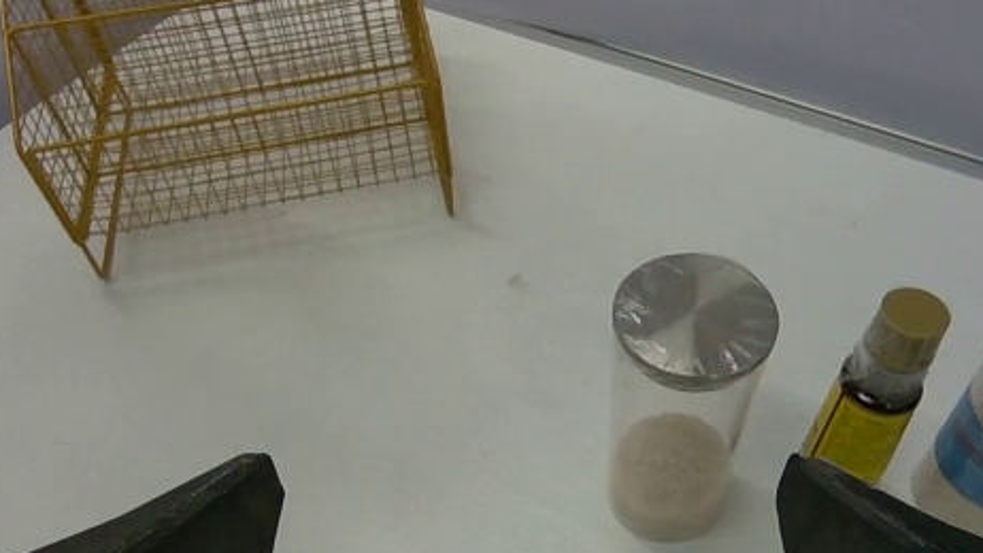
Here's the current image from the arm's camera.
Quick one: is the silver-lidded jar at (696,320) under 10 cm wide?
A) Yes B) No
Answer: A)
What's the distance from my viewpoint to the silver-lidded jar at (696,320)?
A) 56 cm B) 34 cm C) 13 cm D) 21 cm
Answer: B)
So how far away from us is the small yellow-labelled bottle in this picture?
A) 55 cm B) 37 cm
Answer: B)
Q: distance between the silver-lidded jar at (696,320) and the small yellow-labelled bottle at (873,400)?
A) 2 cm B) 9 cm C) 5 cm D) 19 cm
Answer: B)
